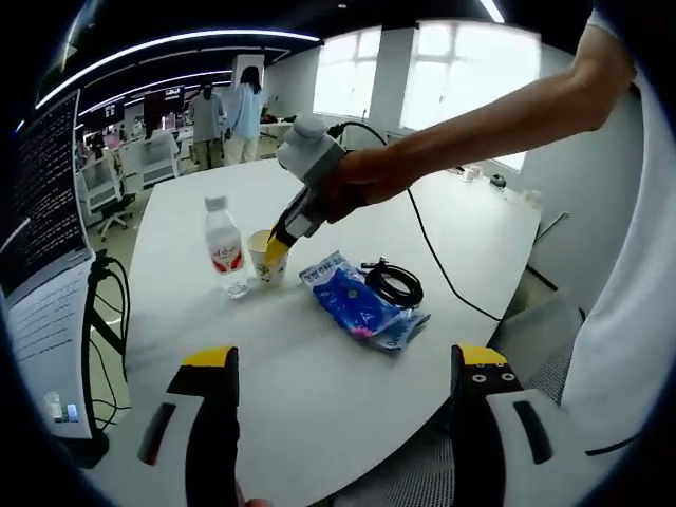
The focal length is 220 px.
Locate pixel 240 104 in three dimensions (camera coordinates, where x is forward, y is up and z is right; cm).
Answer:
(178.5, 154.6, -109.4)

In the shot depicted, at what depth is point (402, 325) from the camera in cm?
30.9

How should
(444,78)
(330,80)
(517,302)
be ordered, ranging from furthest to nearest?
1. (330,80)
2. (444,78)
3. (517,302)

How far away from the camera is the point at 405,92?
245.6cm

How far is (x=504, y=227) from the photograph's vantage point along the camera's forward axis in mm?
739

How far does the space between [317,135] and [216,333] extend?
0.302 meters

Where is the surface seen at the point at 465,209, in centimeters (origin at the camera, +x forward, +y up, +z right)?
(81.3, 17.0, 49.9)

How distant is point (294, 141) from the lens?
22.3 centimetres

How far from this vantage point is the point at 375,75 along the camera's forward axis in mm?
2688

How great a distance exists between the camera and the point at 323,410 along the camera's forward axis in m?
0.218

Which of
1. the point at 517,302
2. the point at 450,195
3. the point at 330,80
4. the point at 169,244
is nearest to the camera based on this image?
the point at 169,244

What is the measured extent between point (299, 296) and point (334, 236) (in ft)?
0.662

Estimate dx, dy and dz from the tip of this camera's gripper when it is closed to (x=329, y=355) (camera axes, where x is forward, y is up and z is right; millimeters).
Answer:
(158, -93, -18)

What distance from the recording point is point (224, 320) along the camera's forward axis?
0.299 m

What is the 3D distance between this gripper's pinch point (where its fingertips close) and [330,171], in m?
0.191

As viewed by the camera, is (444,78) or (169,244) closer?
(169,244)

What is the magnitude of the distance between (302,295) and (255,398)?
0.190 m

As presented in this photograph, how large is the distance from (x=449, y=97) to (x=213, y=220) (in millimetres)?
2973

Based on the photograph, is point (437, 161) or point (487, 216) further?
point (487, 216)

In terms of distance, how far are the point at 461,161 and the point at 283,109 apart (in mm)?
6279

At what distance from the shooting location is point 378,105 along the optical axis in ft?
9.468

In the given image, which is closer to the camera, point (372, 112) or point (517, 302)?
point (517, 302)

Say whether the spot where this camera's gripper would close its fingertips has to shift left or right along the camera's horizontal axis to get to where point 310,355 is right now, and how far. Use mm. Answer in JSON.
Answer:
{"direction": "left", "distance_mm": 44}

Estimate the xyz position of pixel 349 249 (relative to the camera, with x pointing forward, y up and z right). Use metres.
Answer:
(0.488, 0.003, 0.011)

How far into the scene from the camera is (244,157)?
2306 mm

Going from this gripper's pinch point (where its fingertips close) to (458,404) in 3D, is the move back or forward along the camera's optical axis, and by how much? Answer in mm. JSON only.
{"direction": "back", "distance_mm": 62}

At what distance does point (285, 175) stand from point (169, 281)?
63.4cm
